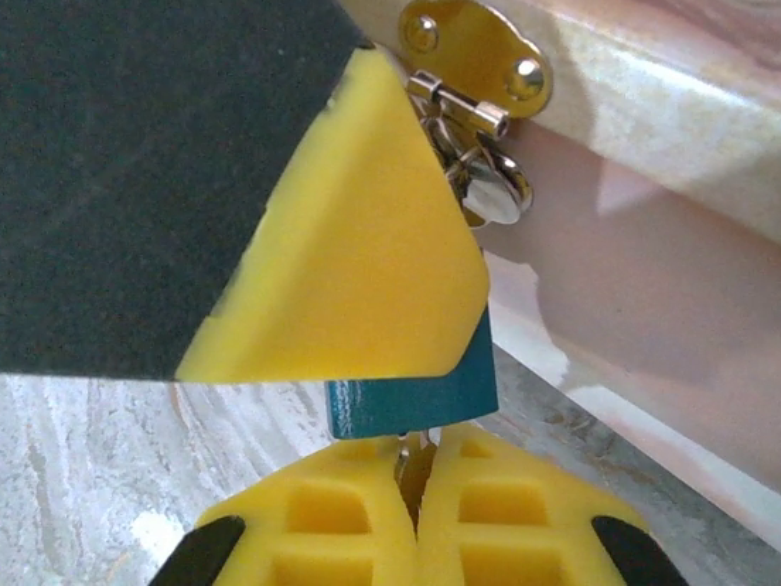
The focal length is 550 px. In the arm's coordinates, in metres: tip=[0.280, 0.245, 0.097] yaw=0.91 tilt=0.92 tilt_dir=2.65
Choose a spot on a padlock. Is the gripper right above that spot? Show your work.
Padlock: pixel (413, 402)
Going straight down, the gripper lands at: (417, 456)
Offset right in the picture ≈ 0.005 m
Offset up in the picture ≈ 0.005 m
Picture right, in the arm's axes = (cos(yaw), sin(yaw)) = (cos(0.91), sin(0.91)) = (0.614, 0.790)
Picture up, in the arm's axes = (-sin(yaw), cos(yaw)) = (-0.790, 0.614)
Move = offset right × picture right + offset up × picture up = 0.005 × (0.614, 0.790) + 0.005 × (-0.790, 0.614) = (-0.001, 0.007) m
New position = tip + move = (0.280, 0.245) + (-0.001, 0.007) = (0.279, 0.252) m
Length of the move = √((-0.001)² + 0.007²) = 0.007 m
Lined up (within 0.02 m)? 0.007 < 0.02, so yes
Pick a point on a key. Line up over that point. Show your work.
Key: pixel (406, 455)
Going straight down, the gripper lands at: (417, 456)
Offset right in the picture ≈ 0.002 m
Offset up in the picture ≈ -0.001 m
Picture right, in the arm's axes = (cos(yaw), sin(yaw)) = (cos(0.91), sin(0.91)) = (0.614, 0.790)
Picture up, in the arm's axes = (-sin(yaw), cos(yaw)) = (-0.790, 0.614)
Move = offset right × picture right + offset up × picture up = 0.002 × (0.614, 0.790) + (-0.001) × (-0.790, 0.614) = (0.002, 0.001) m
New position = tip + move = (0.280, 0.245) + (0.002, 0.001) = (0.282, 0.246) m
Length of the move = √(0.002² + 0.001²) = 0.002 m
Already lined up (within 0.02 m)? 0.002 < 0.02, so yes
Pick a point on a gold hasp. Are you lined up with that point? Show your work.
Gold hasp: pixel (474, 54)
Going straight down, the gripper lands at: (417, 456)
Offset right in the picture ≈ 0.019 m
Offset up in the picture ≈ 0.046 m
Picture right, in the arm's axes = (cos(yaw), sin(yaw)) = (cos(0.91), sin(0.91)) = (0.614, 0.790)
Picture up, in the arm's axes = (-sin(yaw), cos(yaw)) = (-0.790, 0.614)
Move = offset right × picture right + offset up × picture up = 0.019 × (0.614, 0.790) + 0.046 × (-0.790, 0.614) = (-0.025, 0.043) m
New position = tip + move = (0.280, 0.245) + (-0.025, 0.043) = (0.255, 0.288) m
Length of the move = √((-0.025)² + 0.043²) = 0.050 m
Lined up (within 0.02 m)? 0.050 ≥ 0.02, so no
